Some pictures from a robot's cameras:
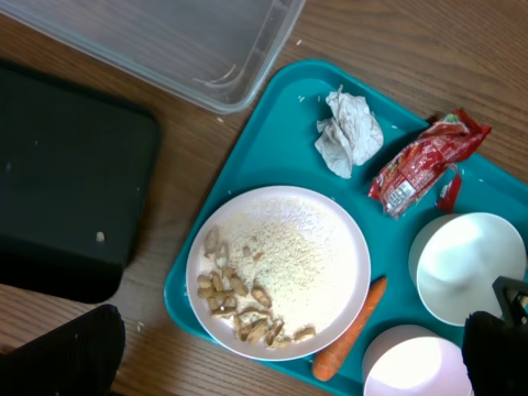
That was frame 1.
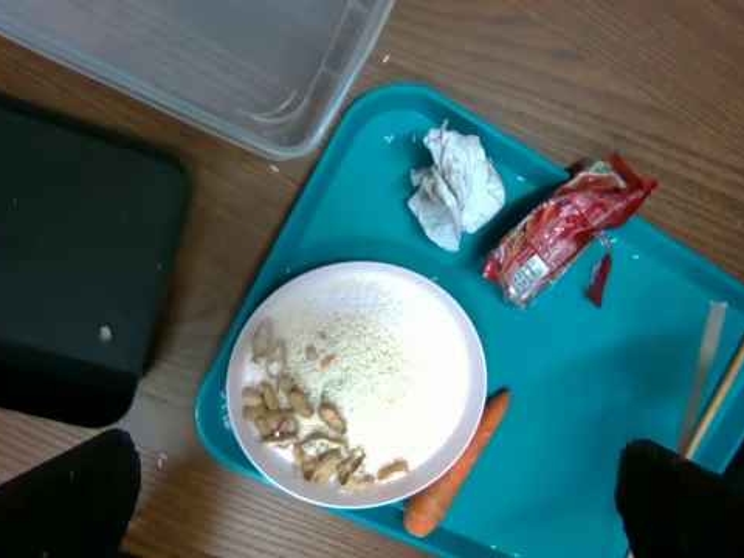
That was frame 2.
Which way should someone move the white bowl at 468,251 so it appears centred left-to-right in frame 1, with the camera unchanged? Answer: left
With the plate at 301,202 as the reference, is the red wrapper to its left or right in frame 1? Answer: right
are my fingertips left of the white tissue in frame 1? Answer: yep
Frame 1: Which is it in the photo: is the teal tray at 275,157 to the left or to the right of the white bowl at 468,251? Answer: left
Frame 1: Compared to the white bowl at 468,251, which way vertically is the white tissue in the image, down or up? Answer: up
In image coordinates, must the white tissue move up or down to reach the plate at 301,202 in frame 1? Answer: down
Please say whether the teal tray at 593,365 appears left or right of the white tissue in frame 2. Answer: right
